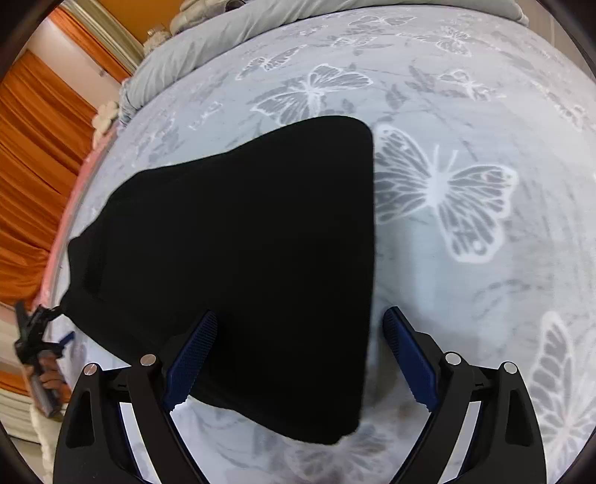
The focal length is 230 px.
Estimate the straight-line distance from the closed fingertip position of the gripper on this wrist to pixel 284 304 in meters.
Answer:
0.01

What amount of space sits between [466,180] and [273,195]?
0.415ft

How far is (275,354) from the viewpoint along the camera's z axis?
0.373 feet

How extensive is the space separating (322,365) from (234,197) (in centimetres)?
12.3

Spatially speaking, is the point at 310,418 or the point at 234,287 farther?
the point at 234,287

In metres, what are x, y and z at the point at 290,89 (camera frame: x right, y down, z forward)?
(-0.010, -0.190, 0.225)

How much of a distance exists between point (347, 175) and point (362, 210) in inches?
0.98

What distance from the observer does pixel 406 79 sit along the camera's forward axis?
16.6 cm

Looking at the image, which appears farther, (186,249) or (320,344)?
(186,249)

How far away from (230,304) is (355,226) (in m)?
0.09

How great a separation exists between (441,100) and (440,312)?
176 millimetres

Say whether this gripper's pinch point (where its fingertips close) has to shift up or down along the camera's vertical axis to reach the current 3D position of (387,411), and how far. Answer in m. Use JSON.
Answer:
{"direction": "down", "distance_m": 0.044}

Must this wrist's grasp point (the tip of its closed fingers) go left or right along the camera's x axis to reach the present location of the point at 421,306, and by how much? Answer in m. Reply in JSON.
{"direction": "right", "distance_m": 0.060}

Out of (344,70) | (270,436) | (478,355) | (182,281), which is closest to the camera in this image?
(478,355)

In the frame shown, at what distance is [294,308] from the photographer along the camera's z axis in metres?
0.12

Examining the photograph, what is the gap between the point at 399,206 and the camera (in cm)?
12.6

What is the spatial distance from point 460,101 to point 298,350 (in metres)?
0.23

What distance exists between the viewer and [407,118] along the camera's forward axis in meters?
0.15

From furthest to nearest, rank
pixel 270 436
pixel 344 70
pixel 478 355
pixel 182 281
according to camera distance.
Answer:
pixel 344 70
pixel 182 281
pixel 270 436
pixel 478 355

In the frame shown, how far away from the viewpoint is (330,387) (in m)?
0.10

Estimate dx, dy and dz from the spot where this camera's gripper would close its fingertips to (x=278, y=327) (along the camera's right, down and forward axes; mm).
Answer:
(-12, 4, -12)

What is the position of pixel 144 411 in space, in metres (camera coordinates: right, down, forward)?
(-0.044, 0.045, 0.042)

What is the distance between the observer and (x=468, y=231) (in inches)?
4.11

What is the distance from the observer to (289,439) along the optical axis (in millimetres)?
99

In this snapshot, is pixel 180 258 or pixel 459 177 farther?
pixel 180 258

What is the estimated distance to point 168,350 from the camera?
0.08 meters

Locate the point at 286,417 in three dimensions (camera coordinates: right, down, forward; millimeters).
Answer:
(-7, 89, 100)
